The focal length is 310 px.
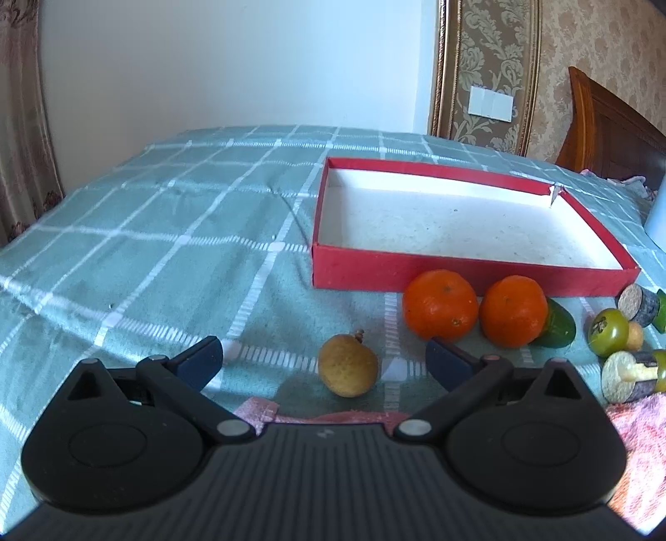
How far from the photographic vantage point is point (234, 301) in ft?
0.630

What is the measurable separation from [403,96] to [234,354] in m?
0.893

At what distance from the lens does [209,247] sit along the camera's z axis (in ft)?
0.796

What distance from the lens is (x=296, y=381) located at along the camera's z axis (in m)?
0.147

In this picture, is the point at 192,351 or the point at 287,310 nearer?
the point at 192,351

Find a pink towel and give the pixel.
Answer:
(637,433)

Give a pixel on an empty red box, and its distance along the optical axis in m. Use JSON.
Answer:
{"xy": [400, 275], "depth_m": 0.189}

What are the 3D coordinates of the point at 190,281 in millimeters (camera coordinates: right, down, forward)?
(-95, 14, 206)

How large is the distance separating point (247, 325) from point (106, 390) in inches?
4.34

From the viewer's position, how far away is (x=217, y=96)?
74.6 centimetres

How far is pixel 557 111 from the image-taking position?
0.822m

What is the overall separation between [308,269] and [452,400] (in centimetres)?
16.0

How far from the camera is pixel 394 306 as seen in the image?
0.193m

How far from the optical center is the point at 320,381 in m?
0.147

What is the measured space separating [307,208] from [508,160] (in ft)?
1.612

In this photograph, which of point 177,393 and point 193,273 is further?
point 193,273

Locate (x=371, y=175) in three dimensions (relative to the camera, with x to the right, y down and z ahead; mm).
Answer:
(53, -97, 336)

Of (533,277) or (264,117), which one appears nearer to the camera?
(533,277)

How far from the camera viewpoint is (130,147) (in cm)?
77.4
